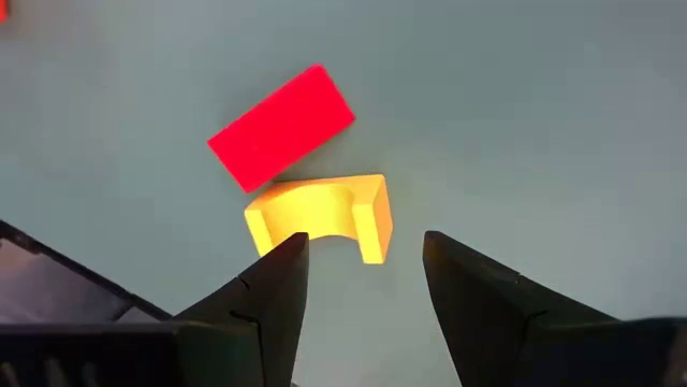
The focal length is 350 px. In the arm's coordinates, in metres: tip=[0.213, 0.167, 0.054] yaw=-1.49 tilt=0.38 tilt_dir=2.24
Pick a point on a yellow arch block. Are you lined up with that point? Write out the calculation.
Yellow arch block: at (321, 215)
Where the gripper would land: (407, 167)
Offset right in the image: about -0.034 m
Offset up in the image: about -0.021 m
Image right, in the arm's axes = (cos(yaw), sin(yaw)) = (cos(-1.49), sin(-1.49)) = (0.081, -0.997)
Image up, in the arm's axes = (-sin(yaw), cos(yaw)) = (0.997, 0.081)
Move = offset right * image right + offset up * image up = -0.034 * (0.081, -0.997) + (-0.021) * (0.997, 0.081) = (-0.024, 0.032) m
Goal = tip + move = (0.213, 0.167) + (-0.024, 0.032) = (0.189, 0.199) m
Length of the move = sqrt((-0.024)^2 + 0.032^2) = 0.040 m
Lined up (within 0.02 m)? 0.040 >= 0.02, so no
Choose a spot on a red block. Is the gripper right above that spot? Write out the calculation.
Red block: at (281, 127)
Where the gripper would land: (407, 167)
Offset right in the image: about -0.053 m
Offset up in the image: about 0.018 m
Image right, in the arm's axes = (cos(yaw), sin(yaw)) = (cos(-1.49), sin(-1.49)) = (0.081, -0.997)
Image up, in the arm's axes = (-sin(yaw), cos(yaw)) = (0.997, 0.081)
Move = offset right * image right + offset up * image up = -0.053 * (0.081, -0.997) + 0.018 * (0.997, 0.081) = (0.014, 0.054) m
Goal = tip + move = (0.213, 0.167) + (0.014, 0.054) = (0.227, 0.221) m
Length of the move = sqrt(0.014^2 + 0.054^2) = 0.056 m
Lined up (within 0.02 m)? 0.056 >= 0.02, so no
